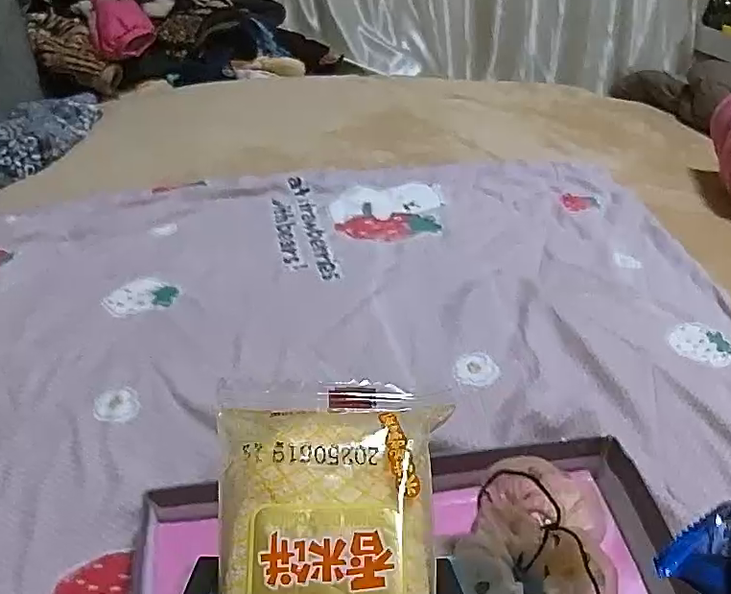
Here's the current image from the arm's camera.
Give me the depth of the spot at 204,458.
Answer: approximately 372 mm
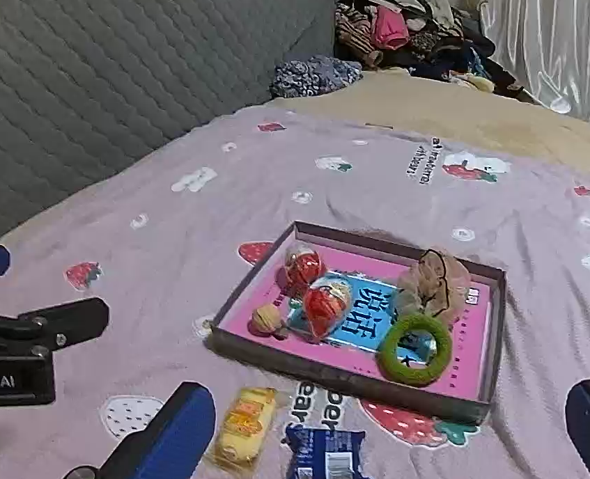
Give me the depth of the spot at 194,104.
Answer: approximately 1087 mm
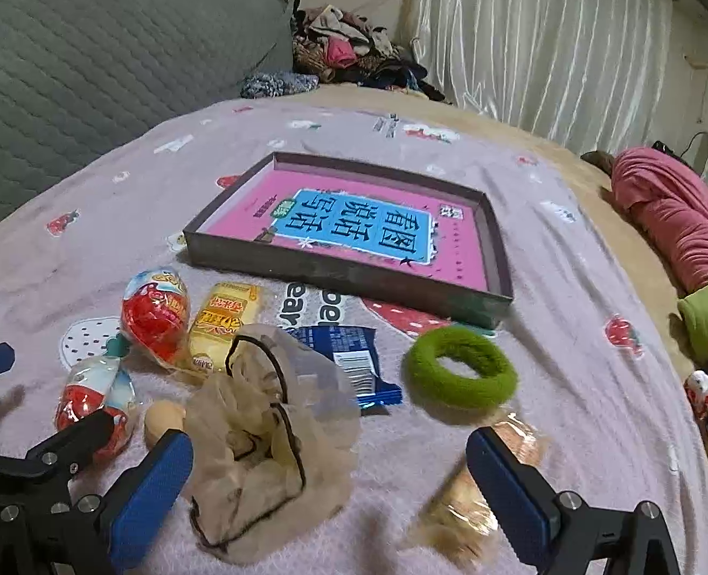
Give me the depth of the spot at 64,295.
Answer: approximately 226 mm
